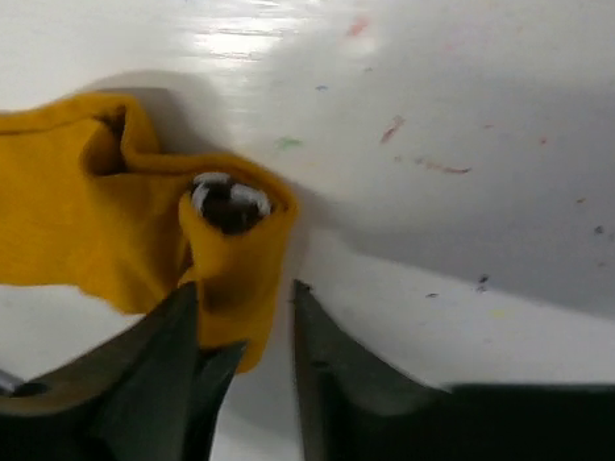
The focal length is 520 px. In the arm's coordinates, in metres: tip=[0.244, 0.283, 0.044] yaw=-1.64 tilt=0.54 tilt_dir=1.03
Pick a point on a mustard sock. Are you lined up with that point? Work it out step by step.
Mustard sock: pixel (59, 192)
Going straight down, the gripper lands at: (264, 271)
Error right in the image ~ -0.092 m
Error up in the image ~ -0.002 m
Image right, in the arm's axes = (cos(yaw), sin(yaw)) = (cos(-1.64), sin(-1.64)) = (-0.069, -0.998)
Image up, in the arm's axes = (-sin(yaw), cos(yaw)) = (0.998, -0.069)
Move = error right * image right + error up * image up = -0.092 * (-0.069, -0.998) + (-0.002) * (0.998, -0.069) = (0.004, 0.092) m
Goal = tip + move = (0.244, 0.283) + (0.004, 0.092) = (0.248, 0.375) m
Length of the move = sqrt(0.004**2 + 0.092**2) = 0.092 m
Lined up (within 0.02 m)? 0.092 >= 0.02, so no
